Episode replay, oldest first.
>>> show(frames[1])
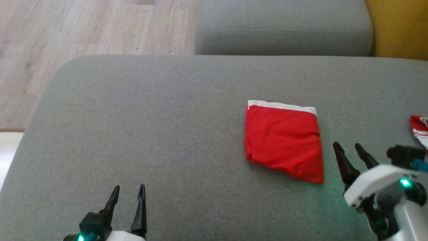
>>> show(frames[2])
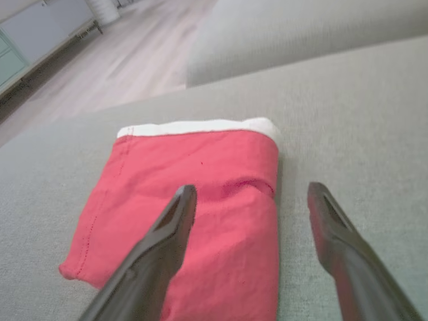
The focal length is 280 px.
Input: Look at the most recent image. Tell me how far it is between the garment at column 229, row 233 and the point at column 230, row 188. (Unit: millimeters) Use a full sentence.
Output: Measured point to point, the garment at column 229, row 233 and the point at column 230, row 188 are 36 mm apart.
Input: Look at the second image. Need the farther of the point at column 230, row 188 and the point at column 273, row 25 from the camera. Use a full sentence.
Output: In terms of distance to the camera, between the point at column 230, row 188 and the point at column 273, row 25 the larger belongs to the point at column 273, row 25.
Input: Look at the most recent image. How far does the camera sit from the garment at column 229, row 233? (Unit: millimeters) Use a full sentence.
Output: Measured from the camera, the garment at column 229, row 233 is 179 mm away.
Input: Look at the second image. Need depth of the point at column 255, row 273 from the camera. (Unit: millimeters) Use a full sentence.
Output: The point at column 255, row 273 is at a depth of 166 mm.
